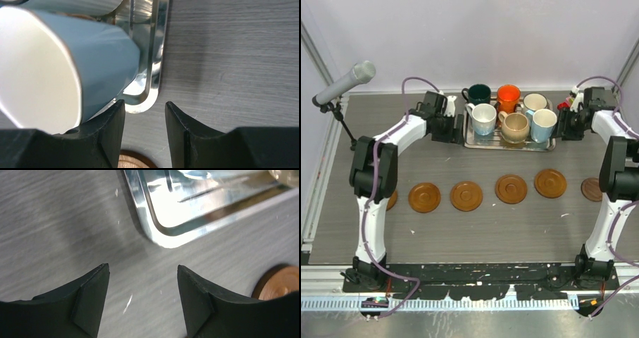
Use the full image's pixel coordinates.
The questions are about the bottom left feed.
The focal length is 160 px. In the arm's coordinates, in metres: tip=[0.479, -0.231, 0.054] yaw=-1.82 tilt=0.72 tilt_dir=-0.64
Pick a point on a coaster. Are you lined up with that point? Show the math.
Coaster: at (283, 283)
Going straight down, the gripper lands at: (134, 258)
Offset right in the image ≈ 0.246 m
Offset up in the image ≈ -0.062 m
Image right, in the arm's axes = (cos(yaw), sin(yaw)) = (cos(-1.82), sin(-1.82)) = (-0.247, -0.969)
Image up, in the arm's axes = (-sin(yaw), cos(yaw)) = (0.969, -0.247)
Move = offset right × image right + offset up × image up = 0.246 × (-0.247, -0.969) + (-0.062) × (0.969, -0.247) = (-0.121, -0.223) m
Target = tip + move = (0.479, -0.231) + (-0.121, -0.223) = (0.358, -0.454) m
Distance to move = √((-0.121)² + (-0.223)²) = 0.254 m
Lined up (within 0.02 m)? 0.254 ≥ 0.02, so no
